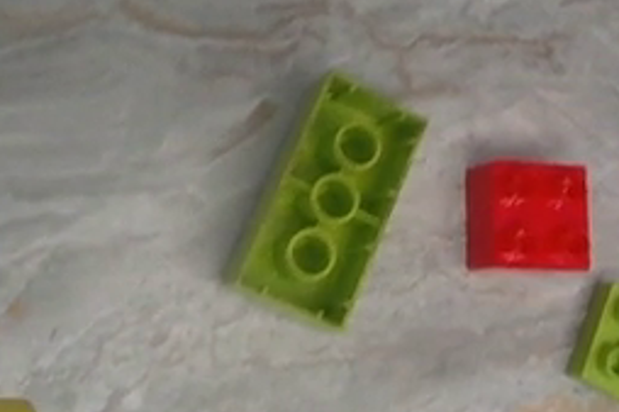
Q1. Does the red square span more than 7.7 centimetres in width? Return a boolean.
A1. False

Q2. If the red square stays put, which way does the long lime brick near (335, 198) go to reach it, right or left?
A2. right

